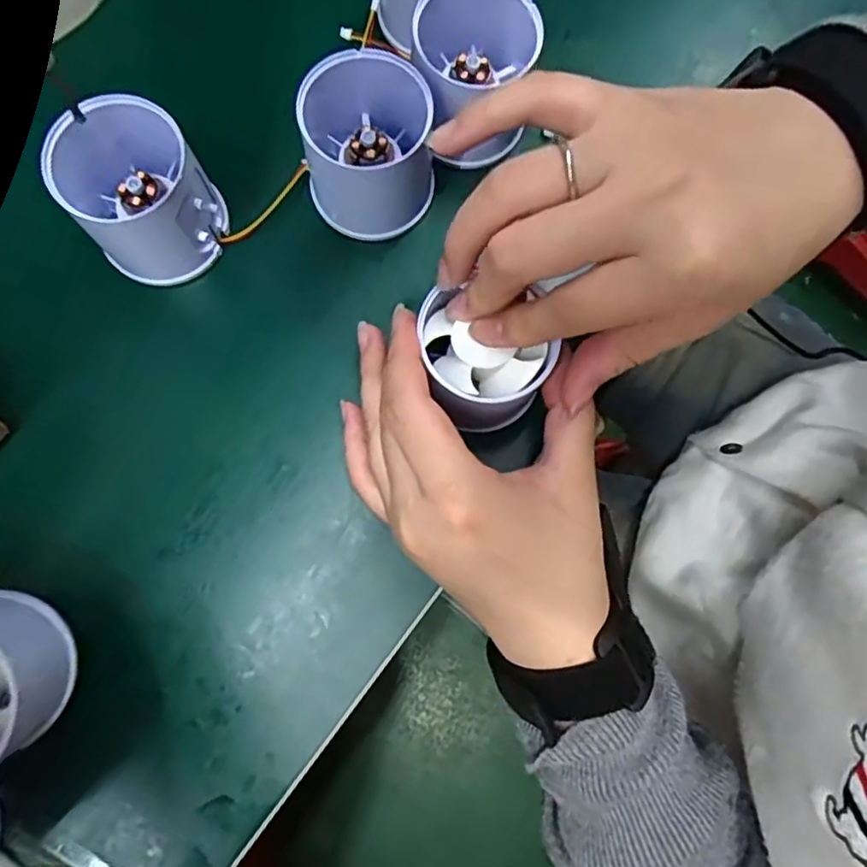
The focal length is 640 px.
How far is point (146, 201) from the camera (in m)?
0.24
